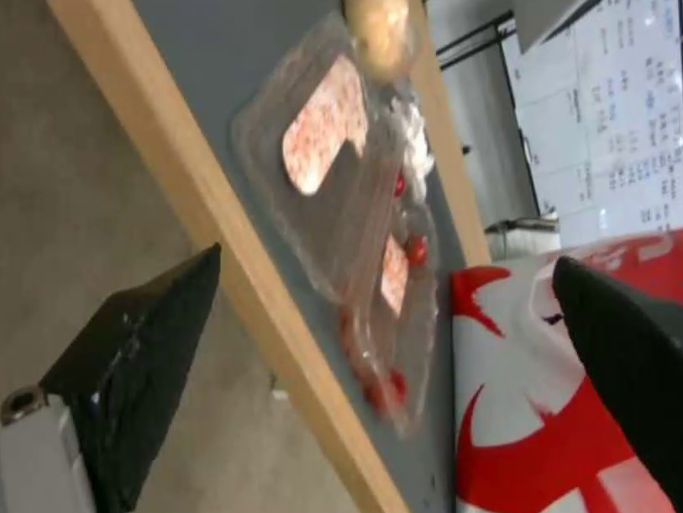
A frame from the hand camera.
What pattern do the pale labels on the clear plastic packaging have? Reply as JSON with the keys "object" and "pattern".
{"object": "pale label", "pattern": "reddish speckles"}
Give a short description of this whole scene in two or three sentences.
A tilted view shows a grey tabletop with a wooden edge, holding clear plastic packaging, some small round red items and a red and white bag. Two black gripper fingers reach in from the sides. A board covered in handwriting and a plain floor are visible in the background.
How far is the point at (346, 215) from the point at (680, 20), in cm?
about 290.8 cm
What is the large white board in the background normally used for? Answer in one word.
Writing
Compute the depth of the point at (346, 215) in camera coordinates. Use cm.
about 30.6 cm
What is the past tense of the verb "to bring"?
It is "brought".
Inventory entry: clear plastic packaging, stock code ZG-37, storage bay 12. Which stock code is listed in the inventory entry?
The stock code listed is ZG-37.
